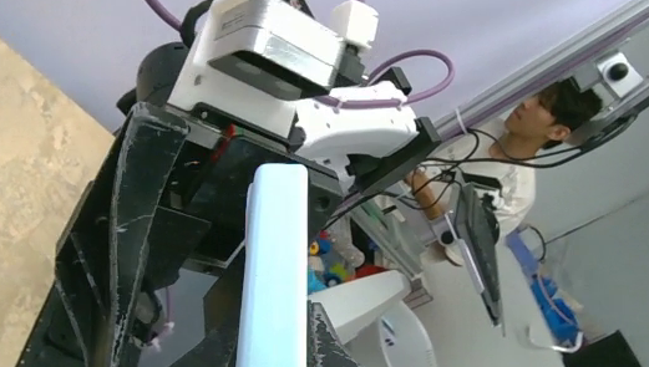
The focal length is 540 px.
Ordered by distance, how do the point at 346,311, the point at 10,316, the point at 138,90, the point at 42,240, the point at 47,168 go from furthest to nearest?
the point at 346,311
the point at 47,168
the point at 42,240
the point at 10,316
the point at 138,90

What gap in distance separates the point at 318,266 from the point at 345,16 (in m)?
0.850

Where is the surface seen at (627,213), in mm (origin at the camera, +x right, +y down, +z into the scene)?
(1634, 165, 2921)

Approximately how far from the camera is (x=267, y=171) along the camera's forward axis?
0.371ft

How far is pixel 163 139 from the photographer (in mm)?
209

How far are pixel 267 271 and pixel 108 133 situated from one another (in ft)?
2.518

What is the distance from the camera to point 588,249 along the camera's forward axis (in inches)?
115.47

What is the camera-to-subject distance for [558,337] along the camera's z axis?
8.443 ft

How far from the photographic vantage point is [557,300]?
2.743 metres

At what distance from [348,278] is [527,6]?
1.912 ft

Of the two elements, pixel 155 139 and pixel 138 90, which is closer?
pixel 155 139

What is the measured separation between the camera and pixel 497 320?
0.733m

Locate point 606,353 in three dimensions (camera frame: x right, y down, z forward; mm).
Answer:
(1285, 781, 2420)

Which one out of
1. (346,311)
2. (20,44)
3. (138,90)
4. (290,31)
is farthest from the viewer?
(346,311)

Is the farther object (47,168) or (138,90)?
(47,168)

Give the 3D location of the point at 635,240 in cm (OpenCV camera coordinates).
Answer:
(162.2, 30.2, 280.7)

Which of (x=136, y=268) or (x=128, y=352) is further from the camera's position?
(x=128, y=352)

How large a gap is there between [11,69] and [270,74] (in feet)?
2.046

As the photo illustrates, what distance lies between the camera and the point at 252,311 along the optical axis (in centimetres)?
9.1

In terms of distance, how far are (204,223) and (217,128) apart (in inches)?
1.94

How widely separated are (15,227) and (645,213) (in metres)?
3.068

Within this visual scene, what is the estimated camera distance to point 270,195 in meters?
0.108

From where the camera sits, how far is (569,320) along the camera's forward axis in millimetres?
2600
